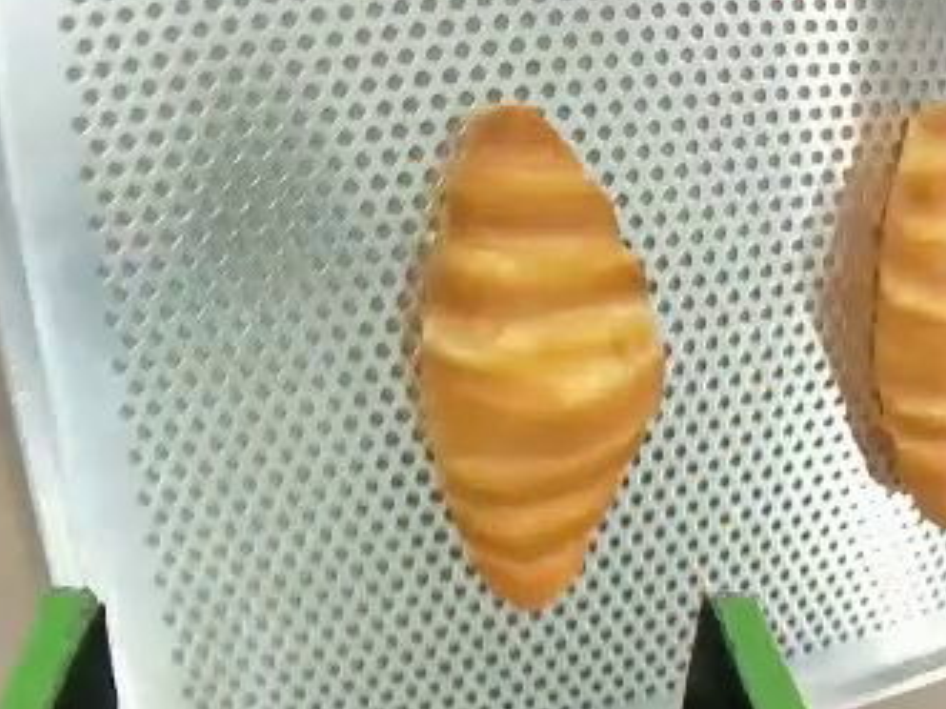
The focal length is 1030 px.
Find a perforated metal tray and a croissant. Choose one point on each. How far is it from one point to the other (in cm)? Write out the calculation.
Perforated metal tray: at (218, 72), depth ≈ 27.8 cm
Croissant: at (544, 358), depth ≈ 26.5 cm
Gap in the image plane ≈ 11.8 cm
Depth gap = 27.8 − 26.5 = 1.3 cm
Distance = √(gap in the image plane² + depth gap²) = √(11.8² + 1.3²) = 11.9 cm
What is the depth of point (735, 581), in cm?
34.4
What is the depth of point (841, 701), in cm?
35.7
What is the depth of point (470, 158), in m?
0.275
